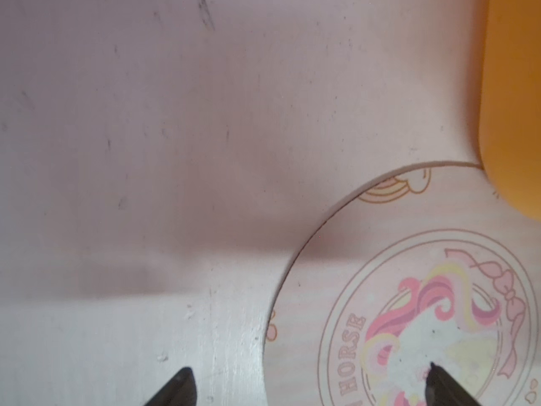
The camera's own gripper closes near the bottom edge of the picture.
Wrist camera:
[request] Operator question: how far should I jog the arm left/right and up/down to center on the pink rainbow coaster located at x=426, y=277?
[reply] I'd say 6.0 centimeters to the right and 0.3 centimeters up.
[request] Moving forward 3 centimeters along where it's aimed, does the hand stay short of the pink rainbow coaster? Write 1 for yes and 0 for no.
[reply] 1
